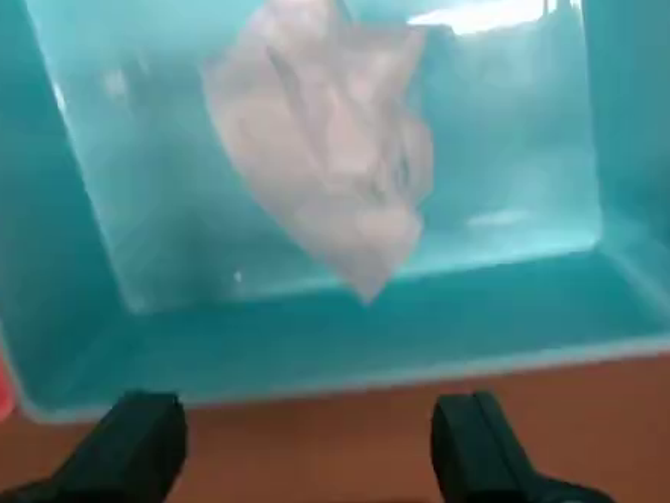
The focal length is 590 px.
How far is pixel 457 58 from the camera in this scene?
1.003ft

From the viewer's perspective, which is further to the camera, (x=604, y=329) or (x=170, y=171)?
(x=170, y=171)

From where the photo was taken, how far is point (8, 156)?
307 mm

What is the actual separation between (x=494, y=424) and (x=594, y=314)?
0.182 meters

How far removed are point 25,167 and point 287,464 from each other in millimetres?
248

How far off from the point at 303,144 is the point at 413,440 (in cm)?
20.4

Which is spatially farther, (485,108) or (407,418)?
(407,418)

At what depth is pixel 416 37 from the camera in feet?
0.943

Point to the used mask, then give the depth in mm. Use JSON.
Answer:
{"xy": [322, 147], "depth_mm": 320}

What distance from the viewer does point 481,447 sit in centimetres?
11.4

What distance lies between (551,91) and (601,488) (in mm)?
256

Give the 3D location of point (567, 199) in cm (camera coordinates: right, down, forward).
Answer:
(13.0, -2.9, 32.3)

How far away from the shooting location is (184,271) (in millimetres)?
368

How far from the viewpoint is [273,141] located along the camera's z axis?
324 millimetres

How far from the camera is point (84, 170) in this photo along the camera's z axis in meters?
0.354

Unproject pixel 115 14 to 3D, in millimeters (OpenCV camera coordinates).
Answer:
(-122, -132, 320)

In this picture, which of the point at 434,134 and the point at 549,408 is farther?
the point at 549,408

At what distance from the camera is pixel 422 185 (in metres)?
0.315
